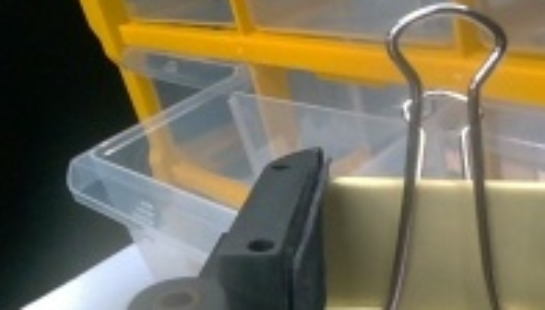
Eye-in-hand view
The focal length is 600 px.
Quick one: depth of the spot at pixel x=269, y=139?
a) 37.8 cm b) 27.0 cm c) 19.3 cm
b
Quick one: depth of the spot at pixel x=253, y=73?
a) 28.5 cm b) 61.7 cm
a
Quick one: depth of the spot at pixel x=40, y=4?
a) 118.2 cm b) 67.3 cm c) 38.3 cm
a
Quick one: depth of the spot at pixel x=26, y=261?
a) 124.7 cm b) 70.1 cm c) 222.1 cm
a
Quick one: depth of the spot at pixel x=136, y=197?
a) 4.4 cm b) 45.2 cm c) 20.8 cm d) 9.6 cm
c
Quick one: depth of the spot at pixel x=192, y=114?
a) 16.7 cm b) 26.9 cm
b
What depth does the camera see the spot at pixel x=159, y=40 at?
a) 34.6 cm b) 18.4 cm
a
